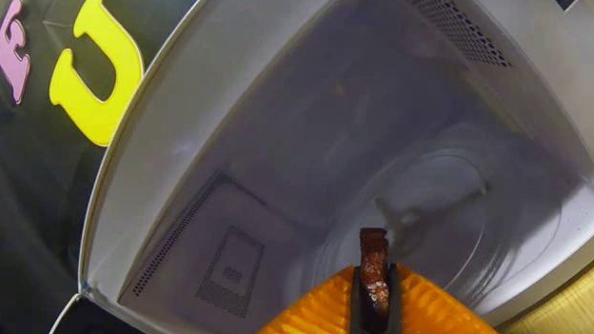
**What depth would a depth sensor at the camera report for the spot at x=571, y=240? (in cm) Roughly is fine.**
about 11 centimetres

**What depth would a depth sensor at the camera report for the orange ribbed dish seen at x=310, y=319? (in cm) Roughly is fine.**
about 10 centimetres

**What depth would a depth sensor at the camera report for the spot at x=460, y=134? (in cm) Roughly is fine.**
about 23 centimetres

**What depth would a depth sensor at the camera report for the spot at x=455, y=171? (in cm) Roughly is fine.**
about 22 centimetres

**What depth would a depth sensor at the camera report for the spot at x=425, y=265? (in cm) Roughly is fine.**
about 19 centimetres

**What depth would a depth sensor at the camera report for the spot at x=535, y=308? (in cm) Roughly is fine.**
about 13 centimetres

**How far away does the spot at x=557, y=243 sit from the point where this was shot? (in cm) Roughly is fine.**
about 11 centimetres

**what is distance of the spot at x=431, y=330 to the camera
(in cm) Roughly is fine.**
about 8 centimetres

